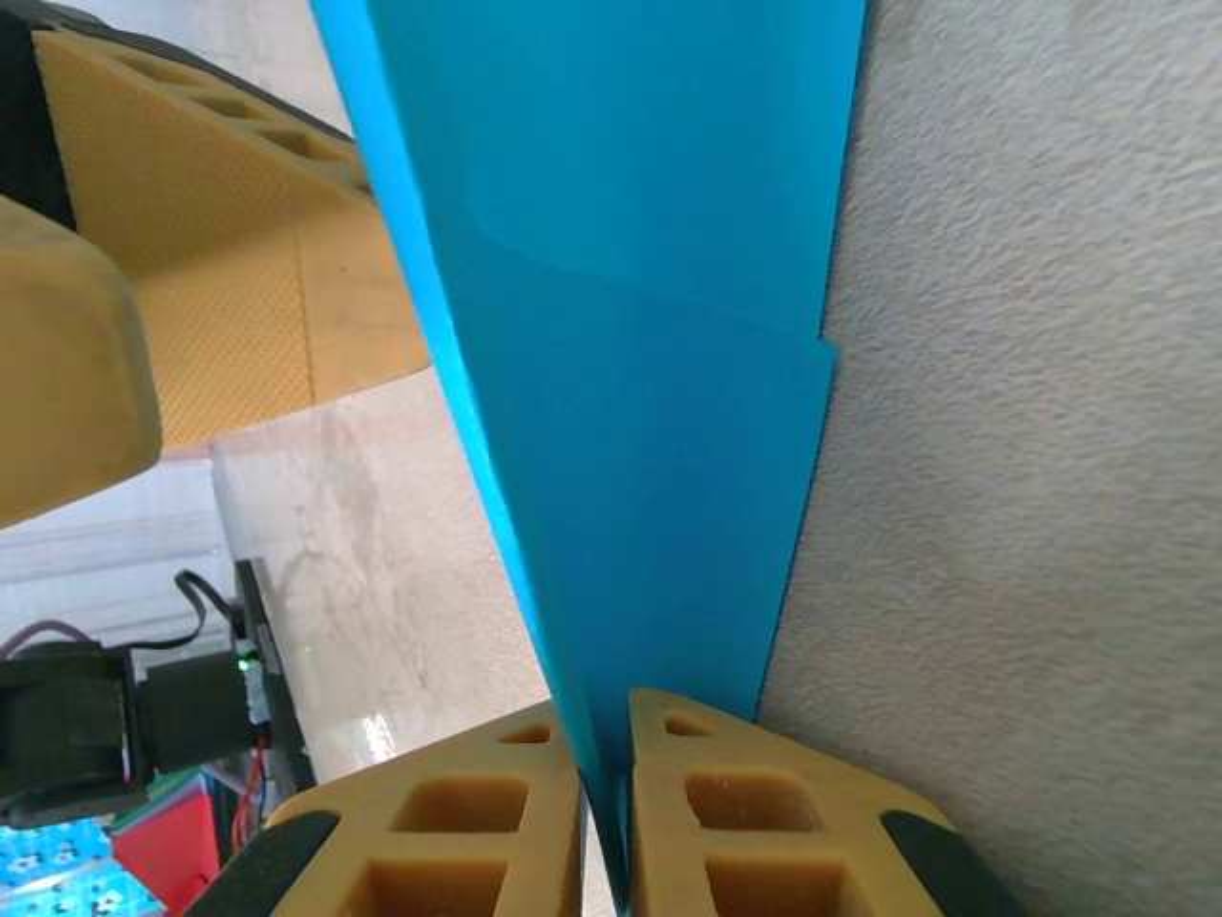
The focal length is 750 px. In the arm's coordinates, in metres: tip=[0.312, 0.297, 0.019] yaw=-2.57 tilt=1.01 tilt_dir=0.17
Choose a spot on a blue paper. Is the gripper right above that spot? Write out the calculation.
Blue paper: at (604, 176)
Going straight down, the gripper lands at: (682, 702)
Error right in the picture ≈ 0.023 m (measured parallel to the ground, though from here the point appears left of the landing spot)
Error up in the picture ≈ 0.059 m
Picture right, in the arm's axes = (cos(yaw), sin(yaw)) = (cos(-2.57), sin(-2.57)) = (-0.841, -0.541)
Picture up, in the arm's axes = (-sin(yaw), cos(yaw)) = (0.541, -0.841)
Move = error right * picture right + error up * picture up = 0.023 * (-0.841, -0.541) + 0.059 * (0.541, -0.841) = (0.013, -0.062) m
Target = tip + move = (0.312, 0.297) + (0.013, -0.062) = (0.325, 0.235) m
Distance to move = sqrt(0.013^2 + (-0.062)^2) = 0.063 m
Lined up (within 0.02 m)? 0.063 >= 0.02, so no
